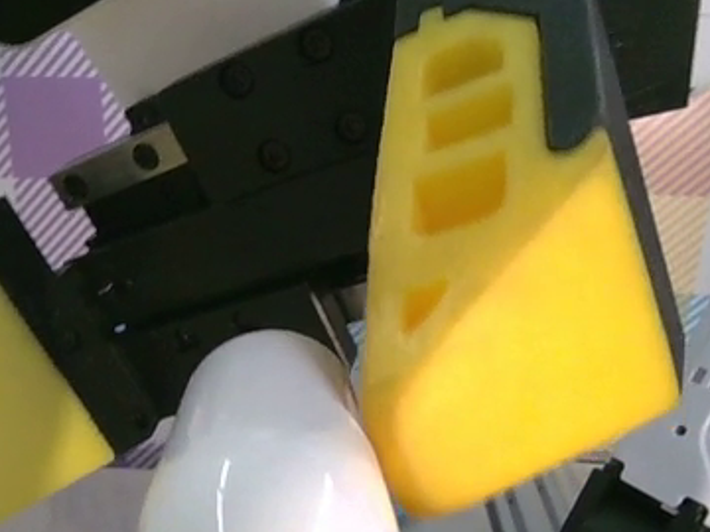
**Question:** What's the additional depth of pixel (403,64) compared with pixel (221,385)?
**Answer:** 3.7 cm

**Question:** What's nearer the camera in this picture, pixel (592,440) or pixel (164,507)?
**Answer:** Pixel (164,507)

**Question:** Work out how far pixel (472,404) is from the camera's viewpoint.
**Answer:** 7.2 cm

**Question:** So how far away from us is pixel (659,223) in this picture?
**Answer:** 70.5 cm

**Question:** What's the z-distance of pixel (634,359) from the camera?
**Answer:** 7.9 cm

